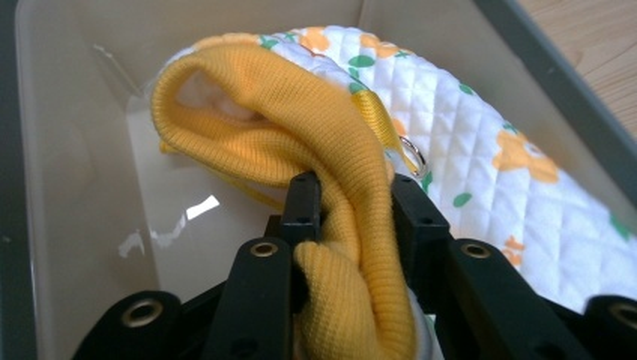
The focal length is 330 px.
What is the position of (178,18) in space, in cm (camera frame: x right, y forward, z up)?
(-7.8, 17.9, 8.9)

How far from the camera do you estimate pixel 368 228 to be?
0.09 m

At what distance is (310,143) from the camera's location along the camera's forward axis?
98 millimetres

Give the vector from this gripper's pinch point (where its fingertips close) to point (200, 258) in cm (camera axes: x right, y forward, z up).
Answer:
(-7.0, 5.3, -3.3)

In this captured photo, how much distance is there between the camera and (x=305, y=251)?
0.244 feet

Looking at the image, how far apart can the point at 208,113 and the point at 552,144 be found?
5.22 inches

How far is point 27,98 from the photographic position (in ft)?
0.37

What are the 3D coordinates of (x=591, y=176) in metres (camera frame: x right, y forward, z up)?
(0.097, 0.115, 0.001)

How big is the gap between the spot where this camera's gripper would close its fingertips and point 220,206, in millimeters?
90

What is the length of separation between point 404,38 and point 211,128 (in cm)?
14.3

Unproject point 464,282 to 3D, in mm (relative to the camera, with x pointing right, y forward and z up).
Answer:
(27, 61, -19)

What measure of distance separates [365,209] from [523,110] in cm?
9.7

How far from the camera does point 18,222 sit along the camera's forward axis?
9.3 centimetres

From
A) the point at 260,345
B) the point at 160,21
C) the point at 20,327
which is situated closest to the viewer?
the point at 260,345

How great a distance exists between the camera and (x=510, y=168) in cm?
10.5

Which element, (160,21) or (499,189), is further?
(160,21)

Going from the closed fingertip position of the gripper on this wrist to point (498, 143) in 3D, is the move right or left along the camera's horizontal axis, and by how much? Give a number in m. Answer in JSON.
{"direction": "right", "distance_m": 0.052}

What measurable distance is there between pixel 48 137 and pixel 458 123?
153mm

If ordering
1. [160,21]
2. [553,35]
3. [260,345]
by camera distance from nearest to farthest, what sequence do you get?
1. [260,345]
2. [160,21]
3. [553,35]

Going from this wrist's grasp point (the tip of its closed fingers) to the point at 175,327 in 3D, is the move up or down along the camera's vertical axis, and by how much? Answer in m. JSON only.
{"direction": "down", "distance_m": 0.018}

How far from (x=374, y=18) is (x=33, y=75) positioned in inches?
7.18

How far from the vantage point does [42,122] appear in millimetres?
117

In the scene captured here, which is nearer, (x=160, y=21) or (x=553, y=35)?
(x=160, y=21)

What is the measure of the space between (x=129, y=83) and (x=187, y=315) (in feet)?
0.57

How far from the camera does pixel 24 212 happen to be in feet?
0.31

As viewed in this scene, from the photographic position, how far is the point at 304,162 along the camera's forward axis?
0.347 ft
